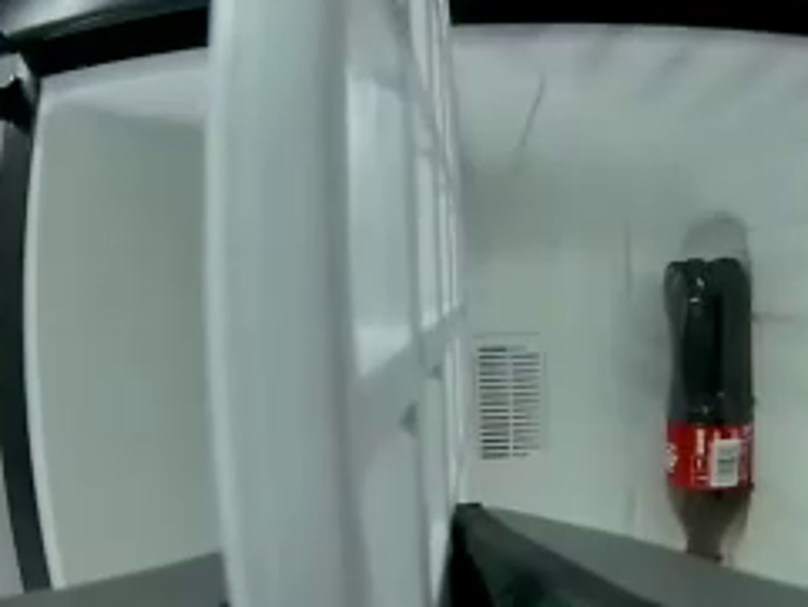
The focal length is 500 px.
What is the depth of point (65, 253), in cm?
20.5
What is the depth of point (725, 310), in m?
0.32
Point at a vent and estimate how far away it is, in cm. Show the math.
Position in the image: (511, 370)
Endpoints: (509, 340), (509, 457)
Size in pixels = 457 - 340 = 117 px
True size ≈ 9.0 cm
Depth = focal length * true size / size in pixels = 500 * 9.0 / 117 = 38.5 cm
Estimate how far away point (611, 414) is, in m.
0.36
